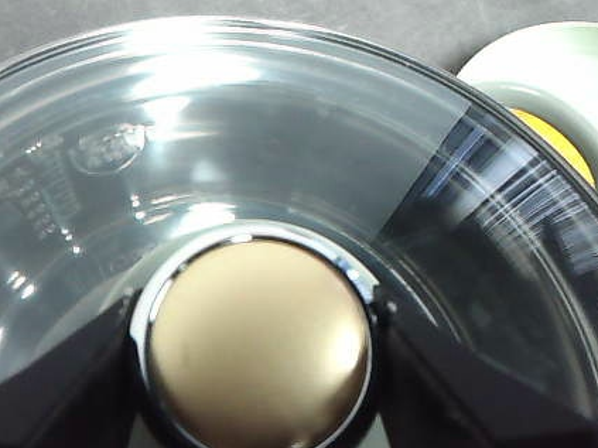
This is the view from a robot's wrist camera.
(1) Estimate the extra distance from the camera to the point at (501, 231) compared with the knob near (260, 351). Use centimetres.
Solution: 9.2 centimeters.
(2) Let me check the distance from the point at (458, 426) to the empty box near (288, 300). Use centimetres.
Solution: Empty box not found.
(3) What depth would a depth sensor at the camera report for the point at (161, 119), in centimetres?
Solution: 20.5 centimeters.
